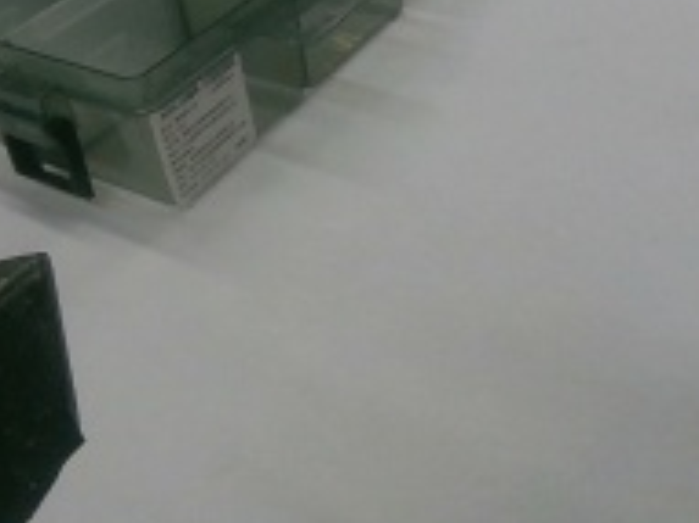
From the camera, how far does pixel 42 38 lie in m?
0.221

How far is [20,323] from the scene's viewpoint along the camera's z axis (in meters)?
0.082

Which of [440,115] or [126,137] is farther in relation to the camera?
[440,115]

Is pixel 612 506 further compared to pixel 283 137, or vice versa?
pixel 283 137

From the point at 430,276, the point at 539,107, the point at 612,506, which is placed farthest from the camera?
the point at 539,107

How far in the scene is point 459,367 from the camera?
0.174 metres

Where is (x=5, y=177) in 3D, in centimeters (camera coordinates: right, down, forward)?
(-10.1, -2.5, 24.5)

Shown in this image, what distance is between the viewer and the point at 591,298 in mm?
184

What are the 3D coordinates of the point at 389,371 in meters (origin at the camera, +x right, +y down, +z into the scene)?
(0.009, 0.024, 0.176)

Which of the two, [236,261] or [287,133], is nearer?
[236,261]

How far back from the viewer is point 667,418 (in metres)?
0.158

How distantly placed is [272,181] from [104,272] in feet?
0.174

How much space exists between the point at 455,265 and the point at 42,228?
4.50 inches

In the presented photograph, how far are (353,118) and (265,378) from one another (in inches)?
3.97

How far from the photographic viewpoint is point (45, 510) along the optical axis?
0.525 ft

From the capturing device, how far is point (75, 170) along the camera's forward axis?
218 millimetres

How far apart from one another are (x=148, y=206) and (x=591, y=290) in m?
0.123

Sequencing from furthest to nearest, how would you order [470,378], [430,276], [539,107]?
[539,107] > [430,276] > [470,378]

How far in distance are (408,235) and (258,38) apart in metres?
0.069

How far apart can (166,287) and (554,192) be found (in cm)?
10.5

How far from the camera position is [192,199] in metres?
0.225

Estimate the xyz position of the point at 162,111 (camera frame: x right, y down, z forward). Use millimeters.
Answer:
(-45, -36, 199)

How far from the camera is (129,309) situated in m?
0.199
